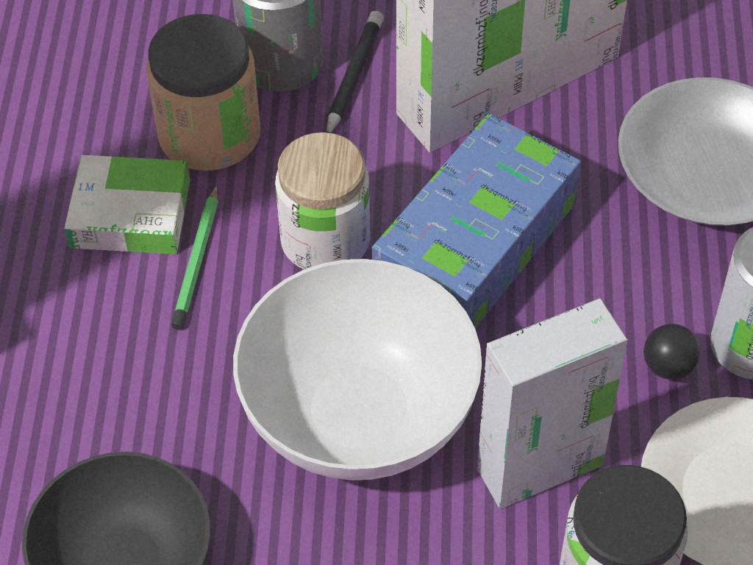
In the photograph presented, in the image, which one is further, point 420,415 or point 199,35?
point 199,35

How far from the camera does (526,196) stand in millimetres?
1376

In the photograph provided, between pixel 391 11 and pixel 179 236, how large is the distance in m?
0.31

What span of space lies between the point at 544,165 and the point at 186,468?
1.226 ft

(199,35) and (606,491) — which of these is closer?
(606,491)

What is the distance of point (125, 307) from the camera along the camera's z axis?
54.65 inches

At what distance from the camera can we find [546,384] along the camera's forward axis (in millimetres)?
1158

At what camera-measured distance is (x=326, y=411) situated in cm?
132.6

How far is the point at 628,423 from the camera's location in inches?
52.05

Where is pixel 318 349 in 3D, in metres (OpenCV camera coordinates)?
(-0.045, 0.052, 1.349)

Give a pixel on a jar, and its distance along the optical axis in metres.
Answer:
(204, 91), 1.384 metres

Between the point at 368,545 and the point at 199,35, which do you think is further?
the point at 199,35

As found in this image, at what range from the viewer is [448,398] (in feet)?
4.29

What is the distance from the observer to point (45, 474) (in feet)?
4.27

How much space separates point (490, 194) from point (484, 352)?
125mm

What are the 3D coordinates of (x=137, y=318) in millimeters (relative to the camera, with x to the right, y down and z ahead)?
(-190, 29, 1382)

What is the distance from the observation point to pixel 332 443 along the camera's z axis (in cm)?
131.0

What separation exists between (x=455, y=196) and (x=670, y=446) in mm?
259
